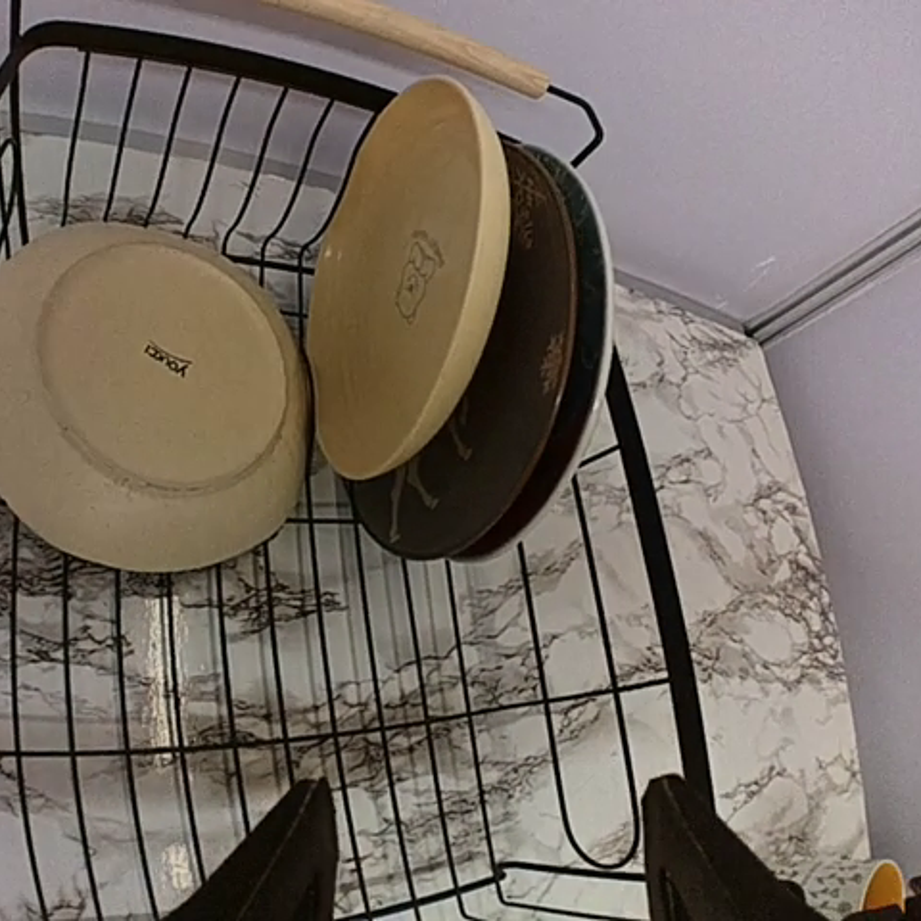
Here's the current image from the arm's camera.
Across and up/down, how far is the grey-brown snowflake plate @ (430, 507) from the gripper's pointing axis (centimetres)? Move 2.5 cm left and 4.0 cm down.
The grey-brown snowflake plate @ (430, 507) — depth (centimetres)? 27.9 cm from the camera.
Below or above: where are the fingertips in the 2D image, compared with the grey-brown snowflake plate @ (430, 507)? In the 2D image, the fingertips are below the grey-brown snowflake plate @ (430, 507).
